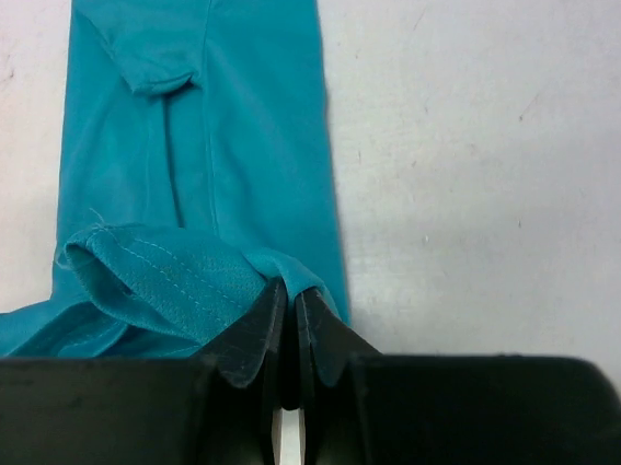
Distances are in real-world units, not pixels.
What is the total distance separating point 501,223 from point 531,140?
0.056m

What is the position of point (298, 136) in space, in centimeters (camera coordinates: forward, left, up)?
(29.4, 0.8, 6.6)

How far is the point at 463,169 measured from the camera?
26.9cm

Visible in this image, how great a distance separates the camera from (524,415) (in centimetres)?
3.1

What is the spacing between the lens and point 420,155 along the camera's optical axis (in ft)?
0.910

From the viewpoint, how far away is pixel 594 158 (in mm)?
253

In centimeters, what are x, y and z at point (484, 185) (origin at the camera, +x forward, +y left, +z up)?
(26.3, -10.5, 2.9)

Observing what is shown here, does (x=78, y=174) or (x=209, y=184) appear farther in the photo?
(x=78, y=174)

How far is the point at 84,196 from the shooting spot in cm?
32.6

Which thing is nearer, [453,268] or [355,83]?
[453,268]

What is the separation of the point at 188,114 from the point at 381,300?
197 mm

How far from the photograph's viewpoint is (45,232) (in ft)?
1.087

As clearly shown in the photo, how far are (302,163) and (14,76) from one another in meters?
0.307

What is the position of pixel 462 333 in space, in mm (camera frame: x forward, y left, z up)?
(245, -85, -56)

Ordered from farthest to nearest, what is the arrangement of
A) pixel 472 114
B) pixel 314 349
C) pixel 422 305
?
pixel 472 114, pixel 422 305, pixel 314 349

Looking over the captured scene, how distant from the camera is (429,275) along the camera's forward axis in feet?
0.844

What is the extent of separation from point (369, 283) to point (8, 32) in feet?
1.408

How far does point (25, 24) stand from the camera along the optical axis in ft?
1.322

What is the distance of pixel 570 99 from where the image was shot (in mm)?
265

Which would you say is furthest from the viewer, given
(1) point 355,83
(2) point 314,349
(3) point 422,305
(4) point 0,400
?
(1) point 355,83

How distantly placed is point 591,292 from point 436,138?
124mm

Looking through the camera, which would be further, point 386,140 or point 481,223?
point 386,140

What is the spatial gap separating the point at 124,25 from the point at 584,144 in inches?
13.82
